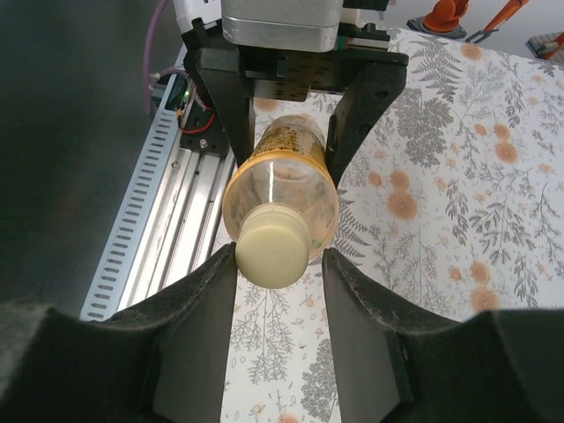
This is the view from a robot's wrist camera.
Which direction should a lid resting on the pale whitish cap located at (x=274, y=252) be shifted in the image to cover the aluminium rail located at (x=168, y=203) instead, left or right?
Left
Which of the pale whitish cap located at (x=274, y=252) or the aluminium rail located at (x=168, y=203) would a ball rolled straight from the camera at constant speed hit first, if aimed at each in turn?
The pale whitish cap
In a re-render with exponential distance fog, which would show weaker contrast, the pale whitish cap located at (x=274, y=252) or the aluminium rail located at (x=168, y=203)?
The aluminium rail
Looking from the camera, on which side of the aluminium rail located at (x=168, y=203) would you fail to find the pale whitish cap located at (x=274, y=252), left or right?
Left
